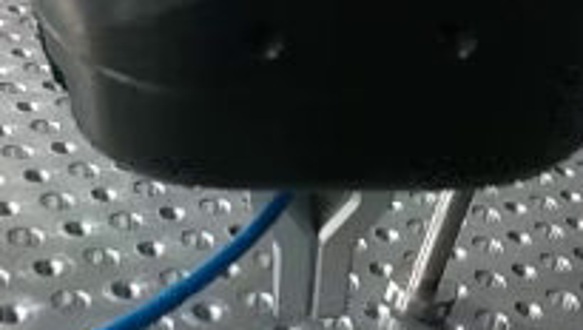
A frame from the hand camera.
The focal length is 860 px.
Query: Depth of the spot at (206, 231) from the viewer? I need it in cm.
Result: It's 23.4 cm away.
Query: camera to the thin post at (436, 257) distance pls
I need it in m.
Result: That's 0.215 m.
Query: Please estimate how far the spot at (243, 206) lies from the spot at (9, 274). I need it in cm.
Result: 7.4 cm or so.
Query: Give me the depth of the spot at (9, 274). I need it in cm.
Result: The spot at (9, 274) sits about 19.8 cm away.
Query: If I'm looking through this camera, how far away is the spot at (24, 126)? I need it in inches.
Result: Depth: 10.4 in.
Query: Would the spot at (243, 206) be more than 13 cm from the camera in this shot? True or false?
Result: true
